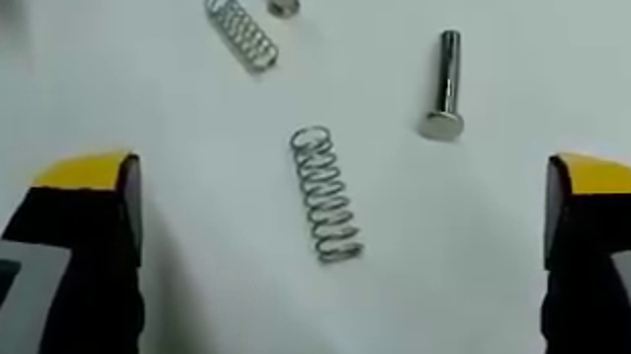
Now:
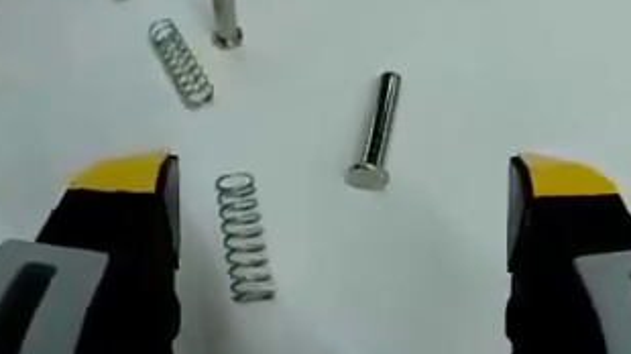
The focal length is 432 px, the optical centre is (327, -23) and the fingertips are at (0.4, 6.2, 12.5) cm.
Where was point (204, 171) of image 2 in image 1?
[274, 131]
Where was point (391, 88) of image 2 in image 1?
[454, 45]
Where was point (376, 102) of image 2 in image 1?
[440, 59]
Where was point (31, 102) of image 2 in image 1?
[79, 76]
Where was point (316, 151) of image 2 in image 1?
[385, 106]
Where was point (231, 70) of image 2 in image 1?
[292, 35]
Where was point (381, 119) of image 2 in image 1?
[449, 73]
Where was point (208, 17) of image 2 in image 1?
out of view
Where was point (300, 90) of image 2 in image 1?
[363, 52]
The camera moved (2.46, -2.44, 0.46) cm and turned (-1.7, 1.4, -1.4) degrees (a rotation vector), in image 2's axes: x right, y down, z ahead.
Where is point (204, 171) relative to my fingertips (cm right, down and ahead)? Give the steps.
Match in image 1: (274, 131)
Lens distortion: too large to triangulate
Depth ≈ 16.3 cm
Right of the camera ≈ -5.2 cm
Down from the camera ≈ 8.2 cm
From the fingertips = (right, down, depth) - fingertips = (-5.2, 8.2, 16.3) - (0.4, 6.2, 12.5) = (-5.6, 2.0, 3.8) cm
Between the fingers? no
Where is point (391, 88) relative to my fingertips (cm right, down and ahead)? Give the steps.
Match in image 1: (454, 45)
Lens distortion: small
Without the rotation = (454, 45) rotated by (1.7, -1.4, 1.4) degrees = (441, 34)
Parallax in y = 34 - 88 = -54 px
Pixels from centre = 34 - (-23) = 57 px
Depth = (focal length × move down - pixels from centre × move ahead) / parallax = (432 × (-2.44) - 57 × 0.46) / (-54) = (-1054.08 - 26.22) / (-54) = -1080.3 / (-54) = 20.0 cm
Right of the camera ≈ 3.1 cm
Down from the camera ≈ 5.3 cm
From the fingertips = (right, down, depth) - fingertips = (3.1, 5.3, 20.0) - (0.4, 6.2, 12.5) = (2.7, -0.9, 7.5) cm
Between the fingers? no
